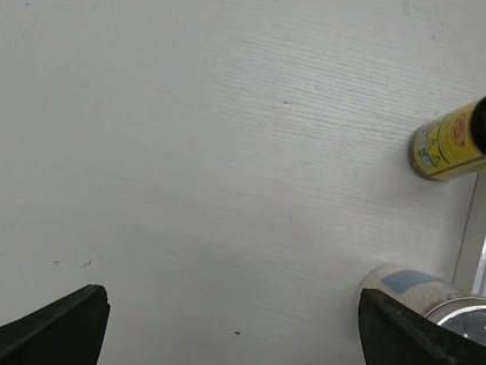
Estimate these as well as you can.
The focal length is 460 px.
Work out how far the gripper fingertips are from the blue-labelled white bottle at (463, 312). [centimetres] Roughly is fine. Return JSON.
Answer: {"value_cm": 11}
